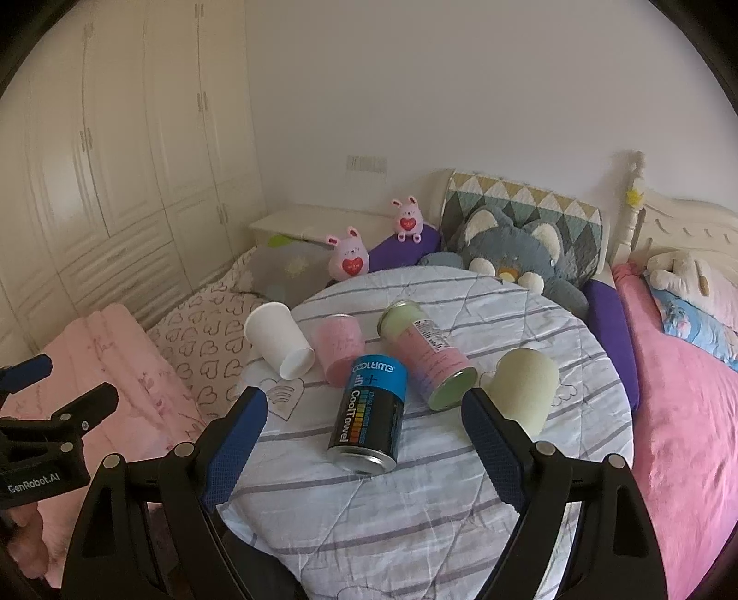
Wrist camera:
farther item, pixel (421, 540) vs the white paper cup at (278, 339) ... The white paper cup at (278, 339)
depth of pixel (250, 94) ... 1433 mm
depth reading for the pink cup at (336, 348) ... 324 mm
relative depth pixel (515, 354) wrt the striped white cloth at (415, 503) ... 53 mm
the pale green cup at (523, 390) z-depth ... 240 mm
